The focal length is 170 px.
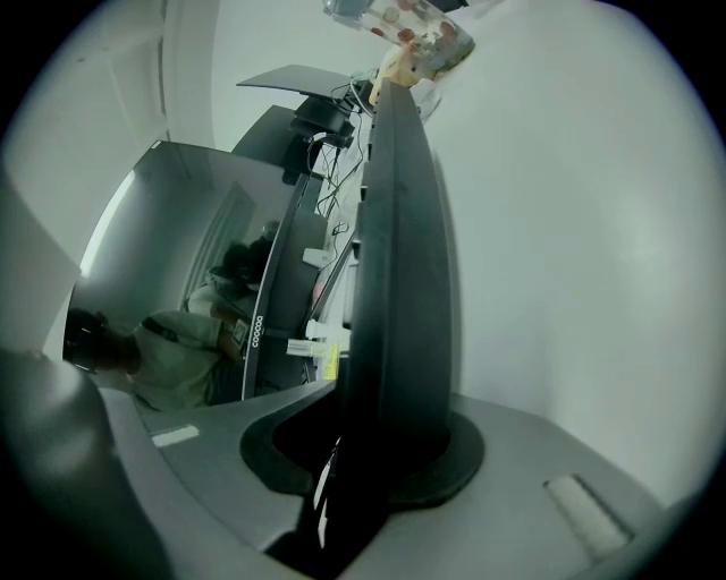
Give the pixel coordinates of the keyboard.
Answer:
[394,250]

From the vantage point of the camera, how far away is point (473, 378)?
0.07m

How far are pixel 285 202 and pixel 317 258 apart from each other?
0.465 feet

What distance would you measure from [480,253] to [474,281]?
1.6 centimetres

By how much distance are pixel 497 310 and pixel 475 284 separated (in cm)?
1.8

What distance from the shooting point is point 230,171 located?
23.0 centimetres

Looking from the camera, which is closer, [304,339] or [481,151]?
[481,151]

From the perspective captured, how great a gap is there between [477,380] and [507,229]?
7.5cm

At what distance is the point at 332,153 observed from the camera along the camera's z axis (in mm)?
717

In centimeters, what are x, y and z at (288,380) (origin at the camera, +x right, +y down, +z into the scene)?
(-14.5, 17.1, 29.6)

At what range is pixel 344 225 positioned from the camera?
319mm

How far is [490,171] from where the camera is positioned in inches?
2.96

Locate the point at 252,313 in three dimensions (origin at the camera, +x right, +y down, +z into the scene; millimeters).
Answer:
(-158, 30, 218)

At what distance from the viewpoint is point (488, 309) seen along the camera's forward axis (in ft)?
0.23

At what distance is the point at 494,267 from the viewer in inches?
2.83

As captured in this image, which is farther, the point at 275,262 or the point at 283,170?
the point at 283,170

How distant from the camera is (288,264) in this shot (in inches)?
13.42
